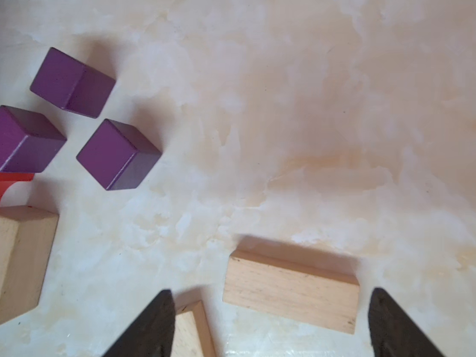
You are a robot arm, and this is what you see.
- the matte dark-purple cube at (119, 156) side-to-side offset: 3.5 inches left
- the matte dark-purple cube at (119, 156) depth: 6.6 inches
